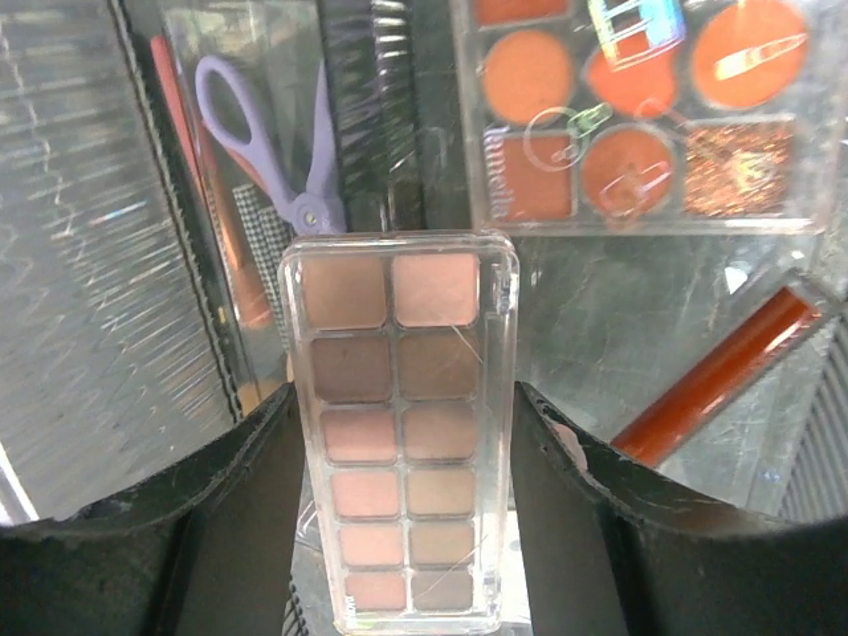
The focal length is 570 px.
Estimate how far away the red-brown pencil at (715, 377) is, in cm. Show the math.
Real size ≈ 1.0 cm
Opposite edges: (701, 361), (733, 396)
Size in the image = √((733 - 701)² + (396 - 361)²) = 47 px
Depth = focal length · real size / size in the image = 570 · 1.0 / 47 = 12.1 cm
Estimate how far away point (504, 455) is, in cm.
14.7
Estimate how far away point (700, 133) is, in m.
0.111
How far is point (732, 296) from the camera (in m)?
0.179
